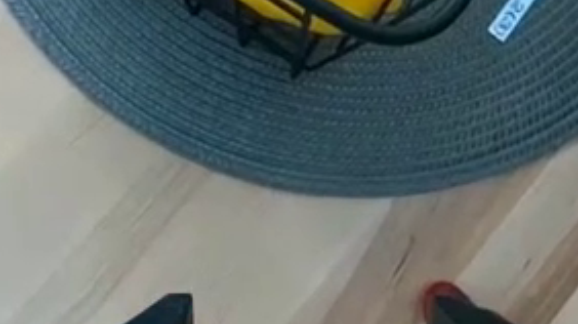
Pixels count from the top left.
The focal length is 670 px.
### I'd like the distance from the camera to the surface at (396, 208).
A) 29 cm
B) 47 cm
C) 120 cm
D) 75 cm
A

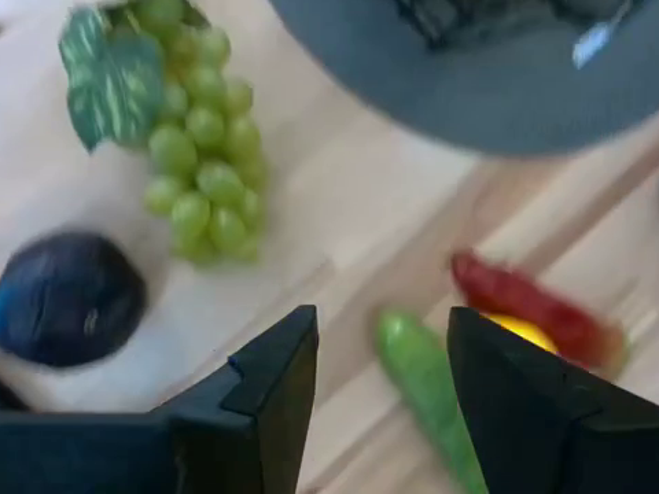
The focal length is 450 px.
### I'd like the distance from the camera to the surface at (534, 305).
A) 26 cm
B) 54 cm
A

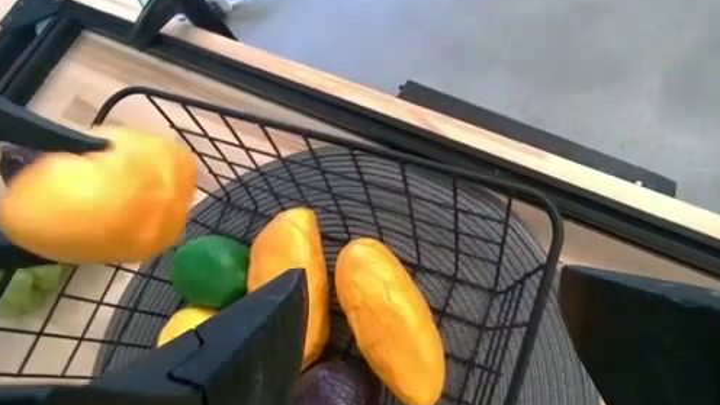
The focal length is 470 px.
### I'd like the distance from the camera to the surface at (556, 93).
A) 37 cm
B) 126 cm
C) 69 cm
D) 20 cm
B

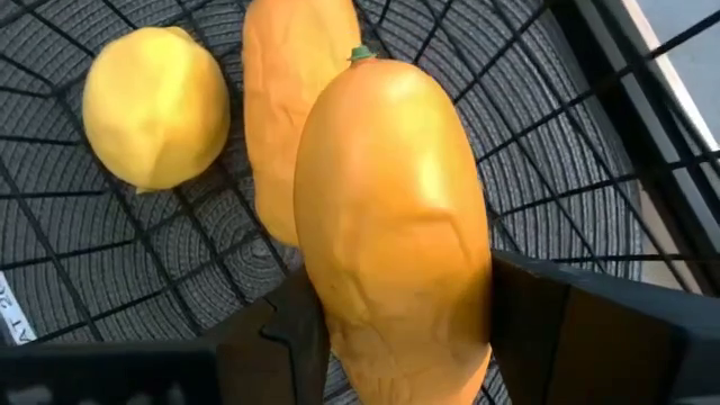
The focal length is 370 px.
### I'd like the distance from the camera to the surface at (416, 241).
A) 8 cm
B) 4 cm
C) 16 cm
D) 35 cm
A

